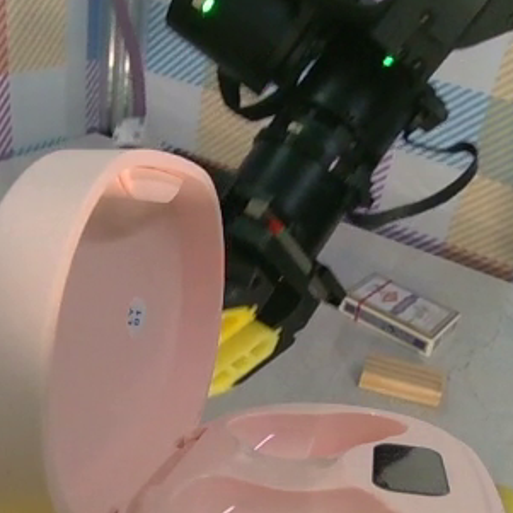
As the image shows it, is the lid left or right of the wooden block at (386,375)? Left.
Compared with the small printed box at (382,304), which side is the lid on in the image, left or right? Left.
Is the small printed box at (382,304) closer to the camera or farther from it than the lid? Farther.
